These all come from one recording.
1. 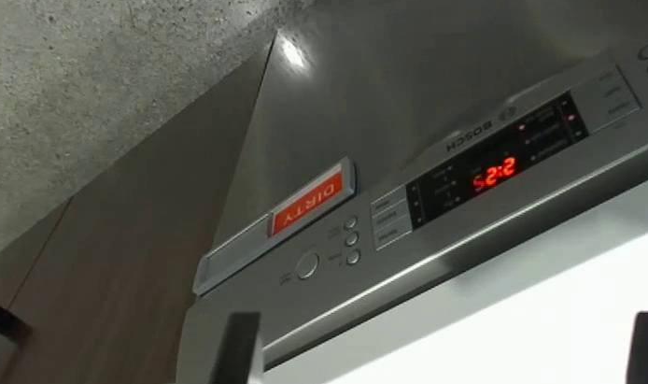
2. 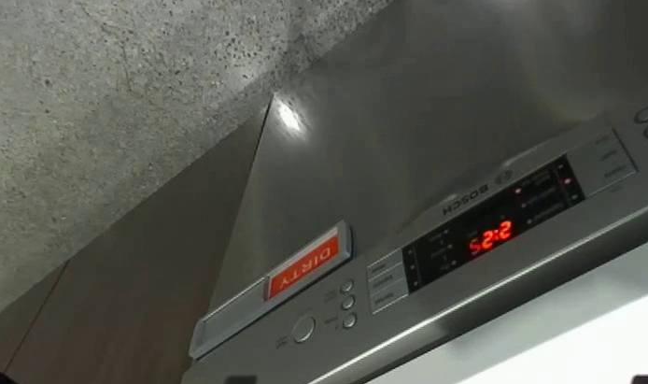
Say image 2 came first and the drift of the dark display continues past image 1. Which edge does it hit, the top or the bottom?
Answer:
the top
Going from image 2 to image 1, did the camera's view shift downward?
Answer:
yes
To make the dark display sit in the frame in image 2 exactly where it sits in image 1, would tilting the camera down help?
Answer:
yes
